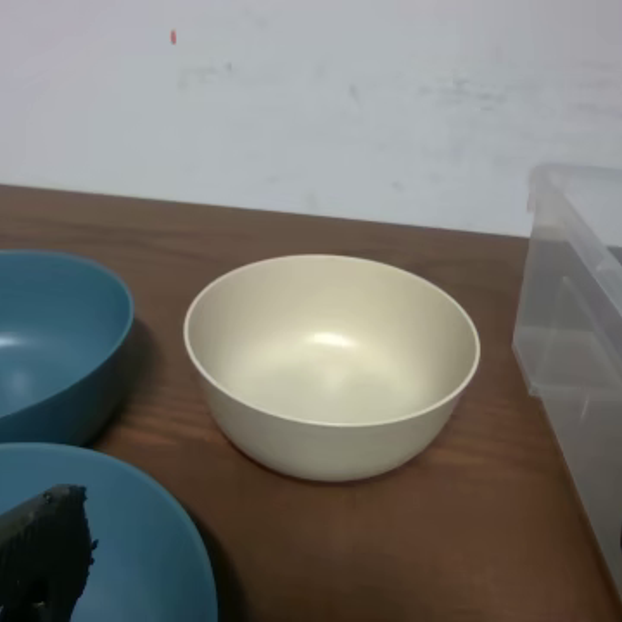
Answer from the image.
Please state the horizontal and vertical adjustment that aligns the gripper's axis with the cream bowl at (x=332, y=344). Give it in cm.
left 1.0 and down 12.4
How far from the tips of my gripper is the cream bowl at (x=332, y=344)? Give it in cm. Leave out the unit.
30.5
